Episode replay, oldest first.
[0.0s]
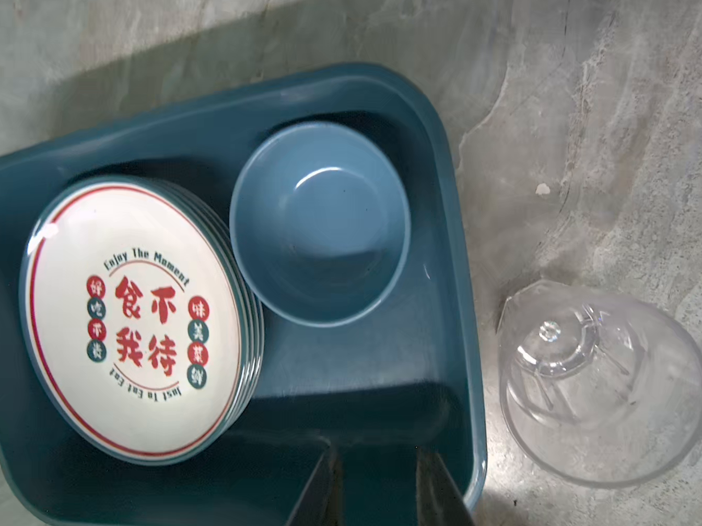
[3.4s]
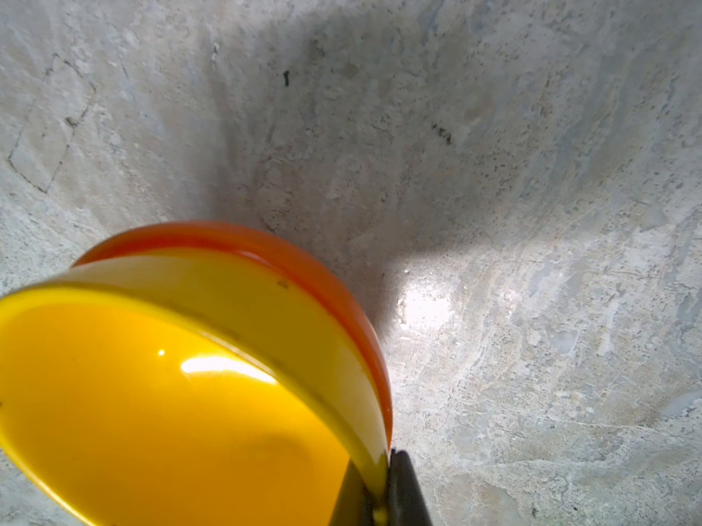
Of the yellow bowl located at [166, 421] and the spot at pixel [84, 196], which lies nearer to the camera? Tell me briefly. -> The yellow bowl located at [166, 421] is in front.
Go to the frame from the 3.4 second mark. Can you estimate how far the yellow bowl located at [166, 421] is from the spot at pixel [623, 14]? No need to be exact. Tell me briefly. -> Roughly 20 centimetres in a straight line.
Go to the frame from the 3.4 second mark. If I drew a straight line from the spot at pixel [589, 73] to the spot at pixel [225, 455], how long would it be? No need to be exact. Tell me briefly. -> Straight line: 18 centimetres.
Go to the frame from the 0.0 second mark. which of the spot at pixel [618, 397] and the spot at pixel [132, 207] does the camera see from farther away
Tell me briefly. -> The spot at pixel [132, 207] is the more distant one.
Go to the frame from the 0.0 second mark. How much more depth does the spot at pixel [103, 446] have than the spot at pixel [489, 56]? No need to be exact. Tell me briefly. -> 7 centimetres behind.
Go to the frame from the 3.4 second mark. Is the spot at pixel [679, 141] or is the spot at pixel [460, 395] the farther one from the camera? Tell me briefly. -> The spot at pixel [460, 395], by depth.
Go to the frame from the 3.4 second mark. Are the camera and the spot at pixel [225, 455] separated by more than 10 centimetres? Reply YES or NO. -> YES
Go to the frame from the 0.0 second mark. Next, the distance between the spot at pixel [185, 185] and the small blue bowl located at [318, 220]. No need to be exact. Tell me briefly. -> I get 11 centimetres.
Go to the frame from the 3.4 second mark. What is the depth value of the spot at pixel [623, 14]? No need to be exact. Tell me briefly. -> Looks like 11 centimetres.
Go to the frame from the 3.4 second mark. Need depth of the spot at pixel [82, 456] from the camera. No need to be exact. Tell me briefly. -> Roughly 12 centimetres.
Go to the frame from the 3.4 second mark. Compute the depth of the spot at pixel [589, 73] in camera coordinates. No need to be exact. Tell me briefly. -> I'd say 11 centimetres.
